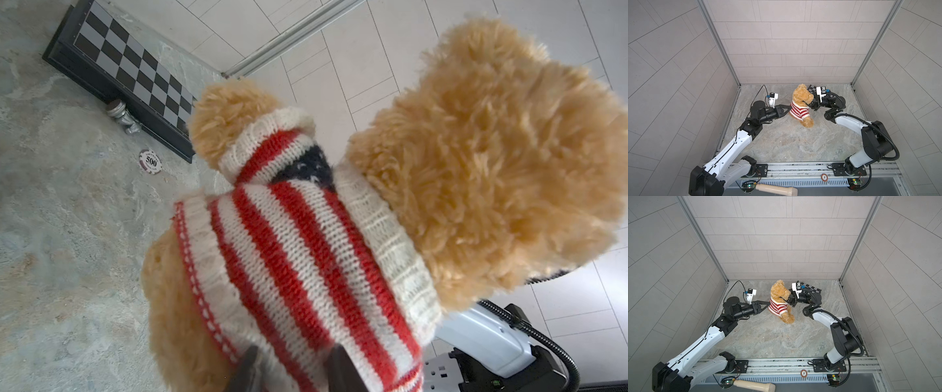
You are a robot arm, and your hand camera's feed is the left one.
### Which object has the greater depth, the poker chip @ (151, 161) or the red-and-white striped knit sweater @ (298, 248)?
poker chip

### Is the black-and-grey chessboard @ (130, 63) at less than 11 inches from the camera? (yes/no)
no

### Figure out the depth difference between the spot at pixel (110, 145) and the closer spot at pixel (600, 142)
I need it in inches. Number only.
11.5

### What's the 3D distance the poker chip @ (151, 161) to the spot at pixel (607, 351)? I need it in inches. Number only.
40.6

